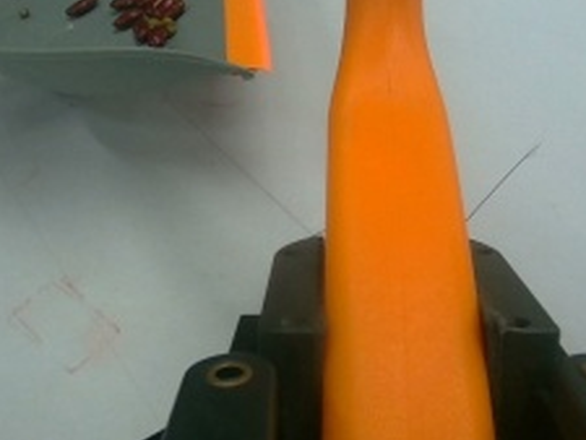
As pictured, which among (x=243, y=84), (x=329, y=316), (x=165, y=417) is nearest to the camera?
(x=329, y=316)

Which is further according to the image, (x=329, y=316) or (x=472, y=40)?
(x=472, y=40)

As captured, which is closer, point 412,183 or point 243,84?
point 412,183

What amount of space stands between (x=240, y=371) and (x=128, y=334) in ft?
0.524

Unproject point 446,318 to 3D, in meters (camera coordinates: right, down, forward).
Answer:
(0.022, 0.014, 0.080)

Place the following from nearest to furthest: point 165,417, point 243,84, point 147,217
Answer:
point 165,417 → point 147,217 → point 243,84

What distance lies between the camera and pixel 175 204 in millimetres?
264

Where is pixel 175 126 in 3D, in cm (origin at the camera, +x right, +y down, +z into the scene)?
(-6.0, -4.8, 30.2)

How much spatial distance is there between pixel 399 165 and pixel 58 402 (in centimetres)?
16.7

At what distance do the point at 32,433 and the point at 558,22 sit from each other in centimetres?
33.7

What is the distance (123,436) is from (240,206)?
0.355 ft

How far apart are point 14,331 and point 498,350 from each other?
0.207 metres

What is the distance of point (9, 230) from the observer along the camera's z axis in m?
0.265

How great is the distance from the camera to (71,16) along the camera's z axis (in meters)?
0.294

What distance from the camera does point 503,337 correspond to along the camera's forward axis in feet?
0.241

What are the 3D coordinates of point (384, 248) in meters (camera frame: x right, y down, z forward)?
(0.014, 0.005, 0.087)

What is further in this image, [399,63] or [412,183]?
[399,63]

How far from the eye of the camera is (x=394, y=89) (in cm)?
10.8

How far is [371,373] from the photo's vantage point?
3.00 inches

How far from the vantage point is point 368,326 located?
0.263 feet

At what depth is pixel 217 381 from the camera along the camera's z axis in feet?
0.229

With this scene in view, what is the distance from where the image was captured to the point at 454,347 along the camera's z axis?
77 mm
